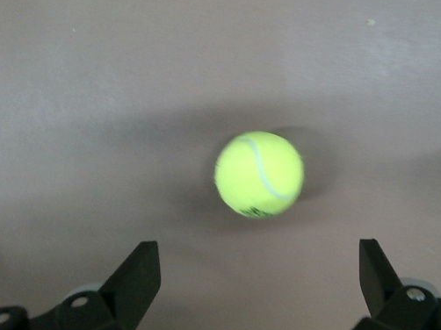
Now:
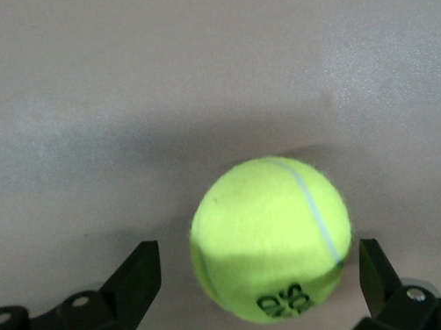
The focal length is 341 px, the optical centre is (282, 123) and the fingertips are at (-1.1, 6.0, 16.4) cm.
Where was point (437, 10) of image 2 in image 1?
[354, 30]
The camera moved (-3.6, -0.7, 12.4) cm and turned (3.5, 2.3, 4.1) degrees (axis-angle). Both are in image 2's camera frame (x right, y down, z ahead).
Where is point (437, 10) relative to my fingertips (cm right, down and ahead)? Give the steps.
Match in image 1: (354, 30)
Lens distortion: small
Without the rotation = (354, 30) rotated by (-3.5, -2.3, -4.1) degrees = (333, 48)
Parallax in x = 333 - 437 = -104 px
Pixels from centre = 333 - 282 = 51 px
Depth = (focal length * move right - pixels from centre * move ahead) / parallax = (341 * (-3.6) - 51 * 12.4) / (-104) = (-1227.6 - 632.4) / (-104) = -1860 / (-104) = 17.9 cm
Right of the camera = (x - centre x) * depth / focal length = (437 - 282) * 17.9 / 341 = 8.1 cm
Down from the camera = (y - centre y) * depth / focal length = (10 - 123) * 17.9 / 341 = -5.9 cm
Offset = (right, down, depth) - fingertips = (8.1, -5.9, 17.9) - (-1.1, 6.0, 16.4) = (9.2, -11.9, 1.5) cm
Between the fingers? no
